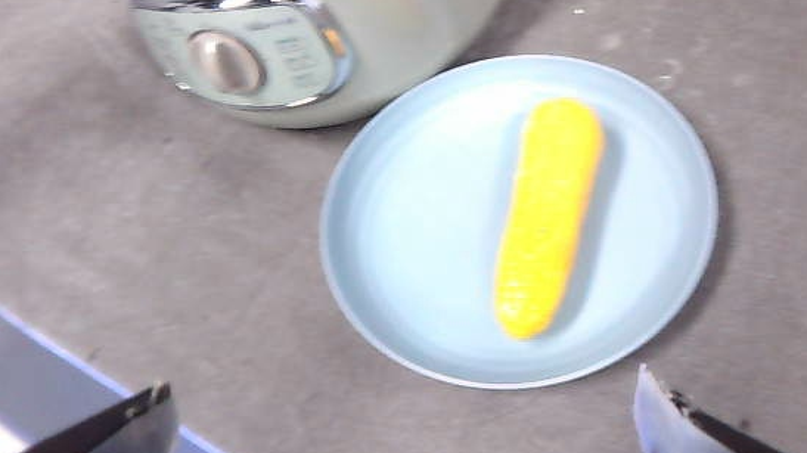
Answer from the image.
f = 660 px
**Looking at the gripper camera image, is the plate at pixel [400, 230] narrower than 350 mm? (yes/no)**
yes

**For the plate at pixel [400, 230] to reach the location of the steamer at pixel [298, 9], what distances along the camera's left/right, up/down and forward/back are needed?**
left by 49 mm; up by 105 mm; back by 49 mm

